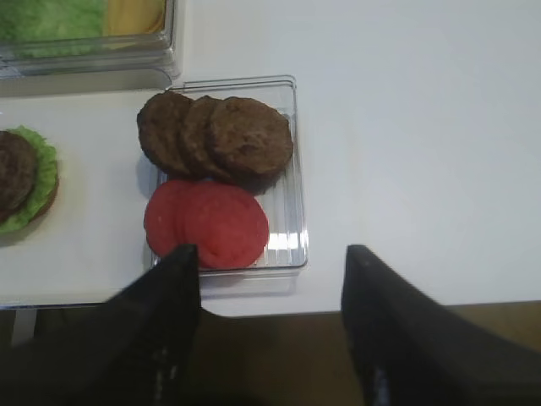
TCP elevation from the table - 267 millimeters
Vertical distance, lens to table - 390 millimeters
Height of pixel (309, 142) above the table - 0 millimeters
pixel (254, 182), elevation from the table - 22 millimeters
